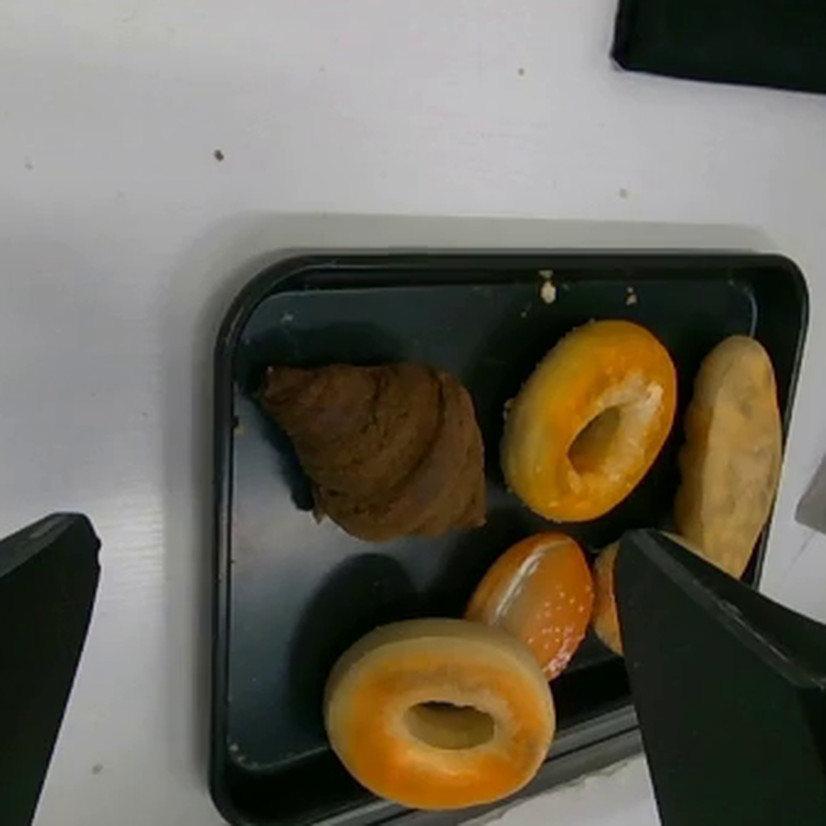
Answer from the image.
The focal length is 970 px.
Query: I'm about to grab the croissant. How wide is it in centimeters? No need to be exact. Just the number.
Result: 7
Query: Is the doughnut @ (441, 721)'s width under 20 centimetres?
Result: yes
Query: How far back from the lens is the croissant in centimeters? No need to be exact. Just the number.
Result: 36
